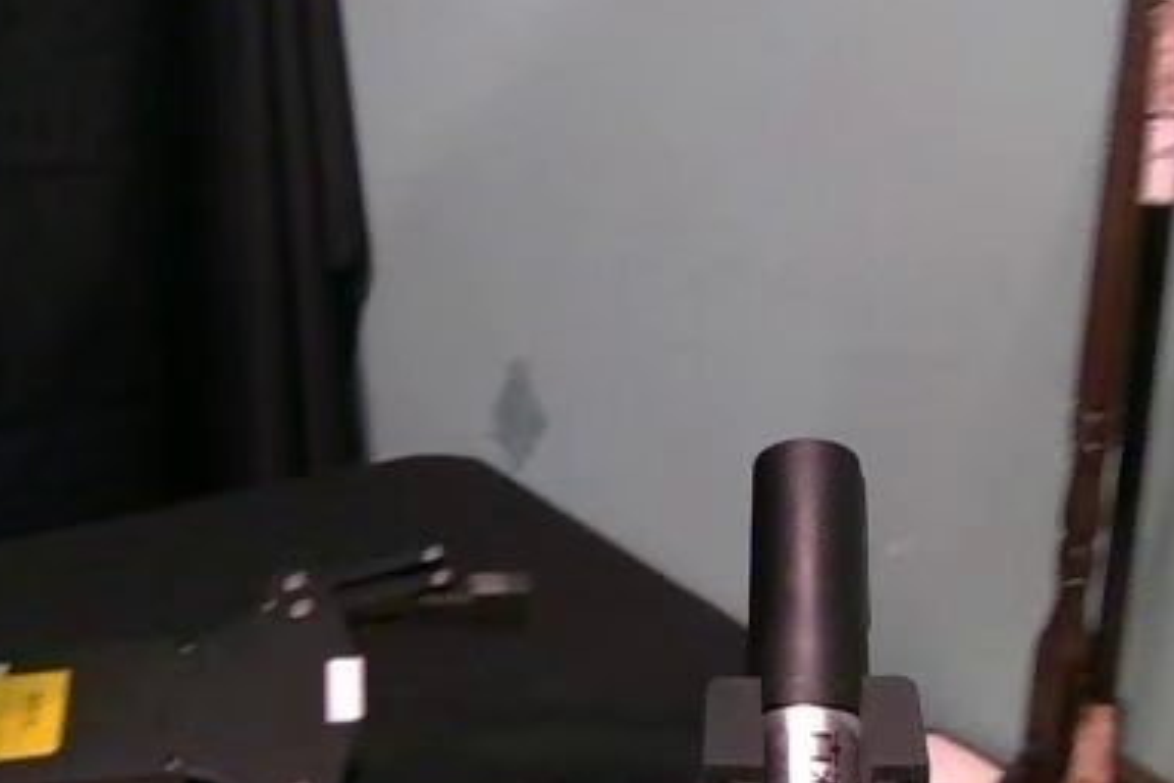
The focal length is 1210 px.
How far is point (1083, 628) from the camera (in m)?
0.335
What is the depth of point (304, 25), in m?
0.858
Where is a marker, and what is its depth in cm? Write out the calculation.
Pixel: (805, 515)
Opposite edges: (762, 698), (860, 698)
Span in the image = 860 − 762 = 98 px
Real span ≈ 1.3 cm
Distance = focal length × real span ÷ span in the image = 1210 × 1.3 ÷ 98 = 16.1 cm
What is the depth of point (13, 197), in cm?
78.3
